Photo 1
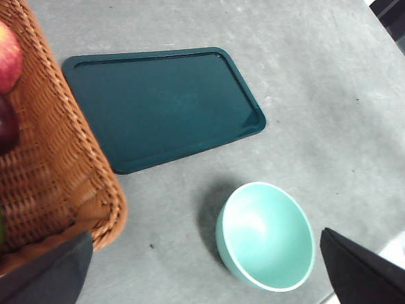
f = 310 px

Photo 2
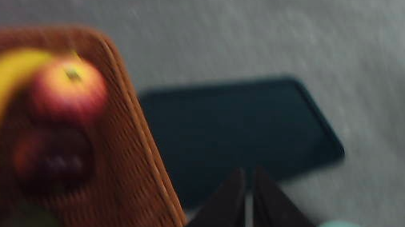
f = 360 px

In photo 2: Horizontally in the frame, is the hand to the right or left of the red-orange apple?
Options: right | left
right

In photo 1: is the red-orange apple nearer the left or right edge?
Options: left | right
left

